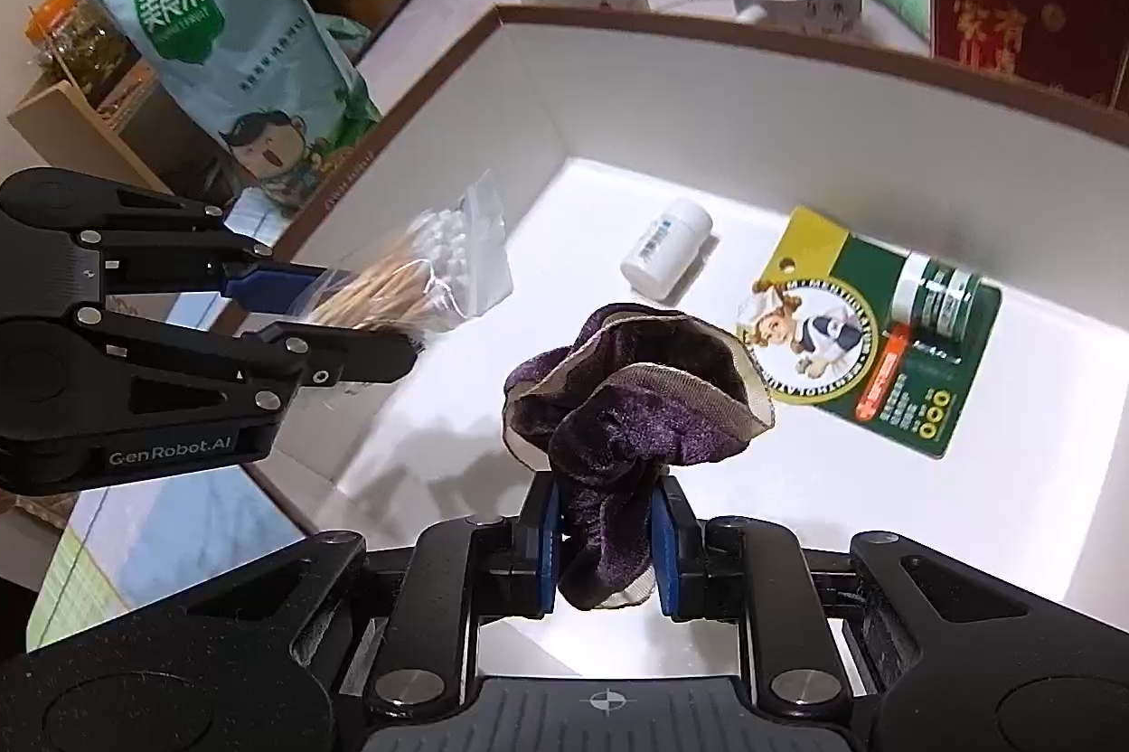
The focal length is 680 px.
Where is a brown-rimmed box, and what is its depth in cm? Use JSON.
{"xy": [1072, 481], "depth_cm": 22.3}
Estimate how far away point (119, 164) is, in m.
0.741
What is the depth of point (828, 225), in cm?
31.3
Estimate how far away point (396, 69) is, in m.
0.571
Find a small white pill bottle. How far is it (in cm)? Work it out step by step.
Location: (676, 237)
Endpoints: (636, 290), (698, 205)
Size in the image = sqrt((698 - 636)^2 + (290 - 205)^2) = 105 px
Physical size: about 5.2 cm
Depth = focal length * physical size / size in the image = 680 * 5.2 / 105 = 33.7 cm
